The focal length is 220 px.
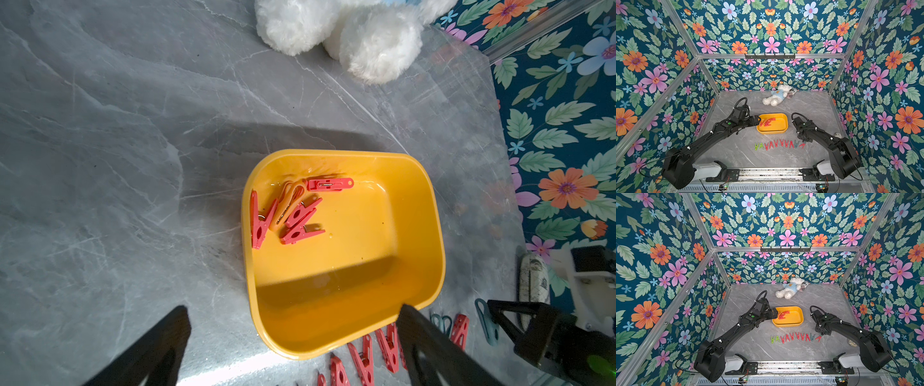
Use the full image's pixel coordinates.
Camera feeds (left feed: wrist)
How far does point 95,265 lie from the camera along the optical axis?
0.175 metres

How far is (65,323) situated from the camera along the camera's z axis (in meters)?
0.162

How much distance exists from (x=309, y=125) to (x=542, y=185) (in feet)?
2.063

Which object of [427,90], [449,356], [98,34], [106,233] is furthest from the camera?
[427,90]

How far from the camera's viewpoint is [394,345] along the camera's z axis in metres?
0.280

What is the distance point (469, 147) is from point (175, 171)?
0.554 meters

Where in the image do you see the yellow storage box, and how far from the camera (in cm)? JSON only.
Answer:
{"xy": [430, 214], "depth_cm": 26.1}

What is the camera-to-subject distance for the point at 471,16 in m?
0.505

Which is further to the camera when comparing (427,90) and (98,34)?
(427,90)

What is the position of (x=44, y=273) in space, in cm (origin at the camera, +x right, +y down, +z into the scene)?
(-19.2, 5.6, 16.2)

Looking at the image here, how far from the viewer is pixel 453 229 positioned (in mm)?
390

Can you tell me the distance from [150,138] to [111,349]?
0.169 metres

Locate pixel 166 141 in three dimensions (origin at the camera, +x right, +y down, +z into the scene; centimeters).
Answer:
(-12.9, -4.9, 21.2)

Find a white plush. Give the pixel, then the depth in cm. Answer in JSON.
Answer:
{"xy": [366, 36], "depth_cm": 20.1}

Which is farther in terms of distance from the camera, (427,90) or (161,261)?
(427,90)

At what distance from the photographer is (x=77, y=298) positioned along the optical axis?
0.167 meters

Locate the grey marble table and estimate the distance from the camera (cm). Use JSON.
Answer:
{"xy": [99, 134], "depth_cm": 19.0}

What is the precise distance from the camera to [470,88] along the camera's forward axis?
1.674 feet

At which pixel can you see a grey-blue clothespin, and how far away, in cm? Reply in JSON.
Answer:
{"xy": [484, 322], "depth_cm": 38.2}

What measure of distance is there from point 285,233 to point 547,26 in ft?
2.575

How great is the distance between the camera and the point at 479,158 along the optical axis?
18.64 inches
